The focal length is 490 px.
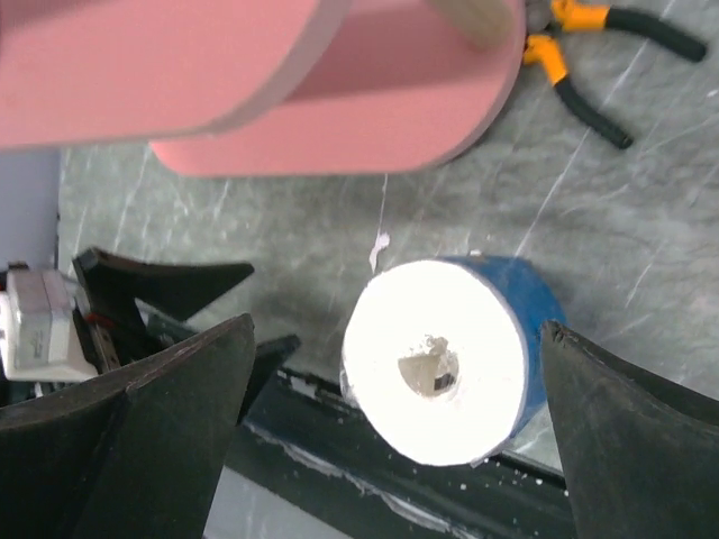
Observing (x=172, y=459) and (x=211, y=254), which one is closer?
(x=172, y=459)

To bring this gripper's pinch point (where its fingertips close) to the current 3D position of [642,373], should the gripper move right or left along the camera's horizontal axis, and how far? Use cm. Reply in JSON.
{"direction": "right", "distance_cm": 4.7}

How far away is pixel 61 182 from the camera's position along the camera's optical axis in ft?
2.25

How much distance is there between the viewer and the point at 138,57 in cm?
23.3

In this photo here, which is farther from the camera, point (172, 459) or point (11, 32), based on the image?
point (11, 32)

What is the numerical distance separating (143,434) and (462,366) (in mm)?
175

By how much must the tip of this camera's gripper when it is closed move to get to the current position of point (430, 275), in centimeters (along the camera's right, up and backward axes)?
(2.7, 1.5, -10.3)

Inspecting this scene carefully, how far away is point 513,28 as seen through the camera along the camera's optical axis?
0.29 metres

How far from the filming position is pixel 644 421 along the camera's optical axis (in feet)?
0.25

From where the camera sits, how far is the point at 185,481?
0.365 feet

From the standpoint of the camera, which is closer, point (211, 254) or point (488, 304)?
point (488, 304)

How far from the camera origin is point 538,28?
0.988ft

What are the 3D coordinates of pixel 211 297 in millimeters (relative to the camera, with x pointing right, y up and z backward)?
(-125, -23, -431)

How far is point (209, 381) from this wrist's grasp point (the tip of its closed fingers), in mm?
54

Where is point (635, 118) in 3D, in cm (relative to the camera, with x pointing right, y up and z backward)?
(16.8, 9.2, -27.9)

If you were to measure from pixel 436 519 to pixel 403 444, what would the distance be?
149mm

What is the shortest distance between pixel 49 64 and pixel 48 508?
0.921 ft

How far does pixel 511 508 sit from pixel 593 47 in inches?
12.44

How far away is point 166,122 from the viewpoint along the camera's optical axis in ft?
0.74

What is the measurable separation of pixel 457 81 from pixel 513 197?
0.282 ft

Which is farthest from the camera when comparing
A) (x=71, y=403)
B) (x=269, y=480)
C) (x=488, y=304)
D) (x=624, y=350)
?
(x=269, y=480)

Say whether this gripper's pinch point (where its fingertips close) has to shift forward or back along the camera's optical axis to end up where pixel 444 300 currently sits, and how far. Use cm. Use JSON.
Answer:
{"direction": "forward", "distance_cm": 9.8}

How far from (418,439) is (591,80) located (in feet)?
0.80

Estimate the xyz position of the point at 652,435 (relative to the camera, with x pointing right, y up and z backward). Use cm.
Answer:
(4.7, -2.7, -7.3)

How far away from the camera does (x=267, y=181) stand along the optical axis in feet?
1.52

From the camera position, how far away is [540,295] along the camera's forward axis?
0.29 meters

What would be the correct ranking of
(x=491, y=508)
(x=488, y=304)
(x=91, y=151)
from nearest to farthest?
(x=488, y=304) → (x=491, y=508) → (x=91, y=151)
